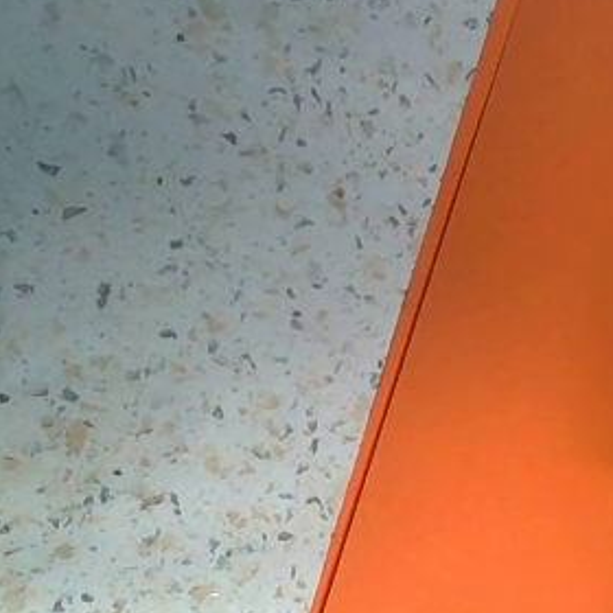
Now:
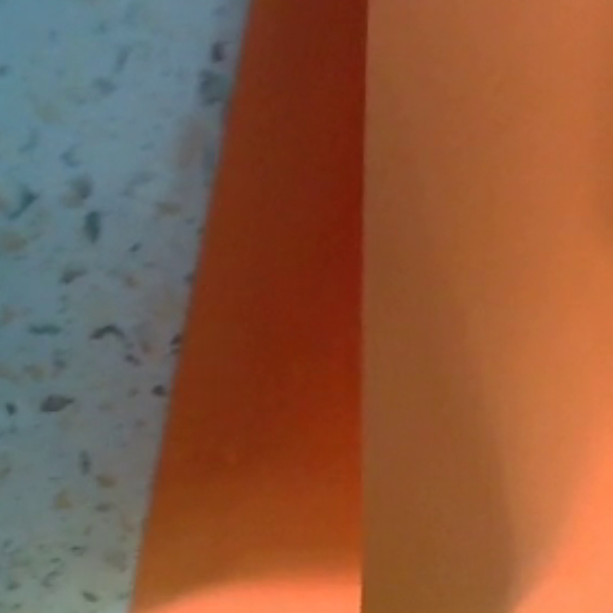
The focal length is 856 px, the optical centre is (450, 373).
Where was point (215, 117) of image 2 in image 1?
[374, 394]
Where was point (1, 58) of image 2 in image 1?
[285, 367]
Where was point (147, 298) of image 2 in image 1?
[332, 485]
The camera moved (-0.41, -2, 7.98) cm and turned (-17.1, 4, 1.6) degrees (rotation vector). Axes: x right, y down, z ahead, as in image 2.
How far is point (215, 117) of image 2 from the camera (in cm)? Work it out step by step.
In image 1: (374, 394)
Lens distortion: small
Without the rotation = (374, 394) rotated by (17.1, -4, -1.6) degrees = (306, 135)
Shift in x = 306 - 215 = 91 px
Pixels from centre = 306 - 450 = -144 px
Depth = (focal length * move right - pixels from centre * move ahead) / shift = (856 * (-0.41) - (-144) * 7.98) / 91 = (-350.96 - (-1149.12)) / 91 = 798.16 / 91 = 8.8 cm
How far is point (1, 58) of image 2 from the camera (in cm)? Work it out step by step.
In image 1: (285, 367)
Lens distortion: too large to triangulate
Depth ≈ 7.4 cm
